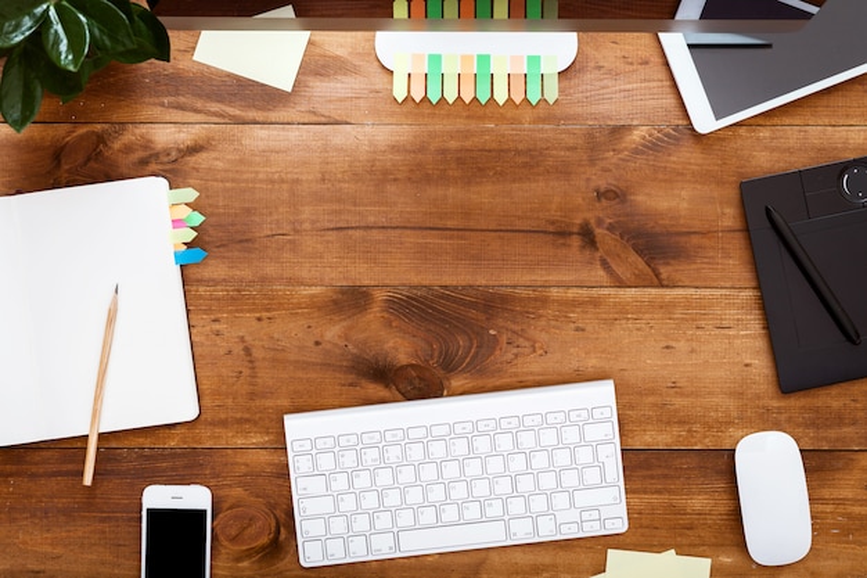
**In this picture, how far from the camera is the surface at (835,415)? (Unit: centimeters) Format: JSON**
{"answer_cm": 110.2}

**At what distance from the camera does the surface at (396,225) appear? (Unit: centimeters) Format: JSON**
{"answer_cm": 111.0}

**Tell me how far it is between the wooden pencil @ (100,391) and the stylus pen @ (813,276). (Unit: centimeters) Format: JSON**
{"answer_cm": 61.4}

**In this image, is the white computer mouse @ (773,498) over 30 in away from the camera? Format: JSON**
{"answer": true}

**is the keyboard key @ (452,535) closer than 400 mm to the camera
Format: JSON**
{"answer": false}

